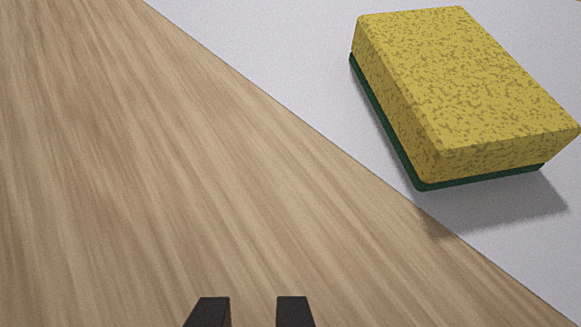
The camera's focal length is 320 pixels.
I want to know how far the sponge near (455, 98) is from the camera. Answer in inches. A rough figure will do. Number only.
5
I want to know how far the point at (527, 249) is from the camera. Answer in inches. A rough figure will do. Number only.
5
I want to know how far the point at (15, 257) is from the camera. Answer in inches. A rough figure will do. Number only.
5
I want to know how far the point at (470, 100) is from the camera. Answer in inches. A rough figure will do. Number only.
5
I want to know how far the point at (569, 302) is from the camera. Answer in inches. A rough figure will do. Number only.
4
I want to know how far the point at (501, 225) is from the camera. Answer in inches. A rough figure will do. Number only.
5
